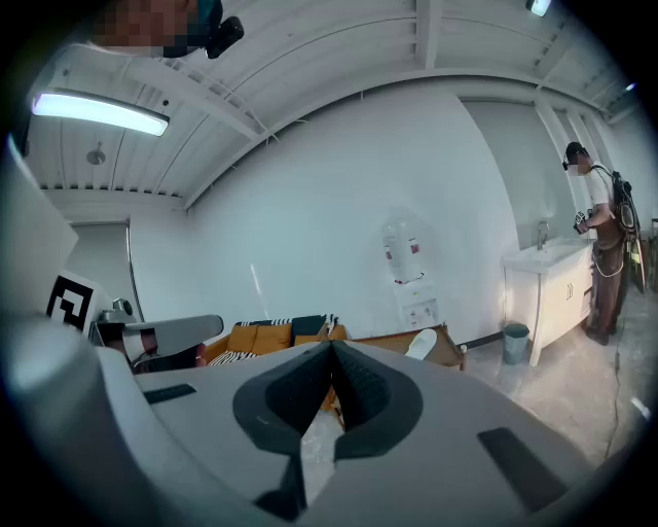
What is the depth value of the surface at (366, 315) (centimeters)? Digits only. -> 139.5
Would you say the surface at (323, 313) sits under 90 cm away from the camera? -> No
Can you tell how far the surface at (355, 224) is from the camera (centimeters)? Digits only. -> 135.1
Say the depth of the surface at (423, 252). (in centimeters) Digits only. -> 118.0
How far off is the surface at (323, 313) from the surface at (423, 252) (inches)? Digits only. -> 43.1
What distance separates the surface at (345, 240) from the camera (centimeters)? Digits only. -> 139.1
